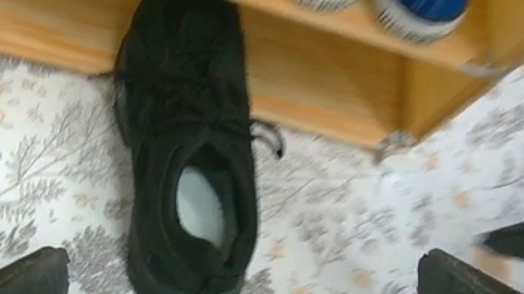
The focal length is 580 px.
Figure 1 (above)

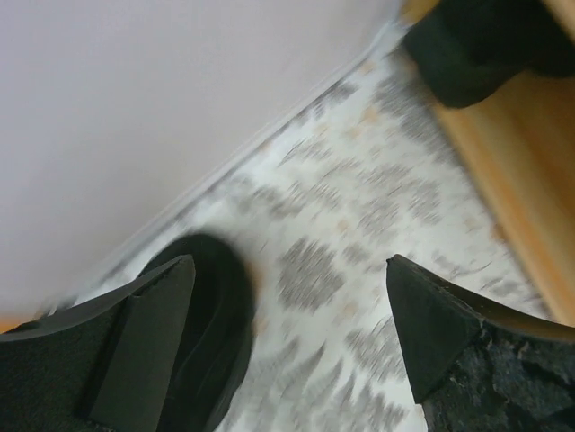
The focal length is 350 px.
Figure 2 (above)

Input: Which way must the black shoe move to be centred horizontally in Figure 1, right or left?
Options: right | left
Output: right
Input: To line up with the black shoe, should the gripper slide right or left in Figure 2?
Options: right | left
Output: right
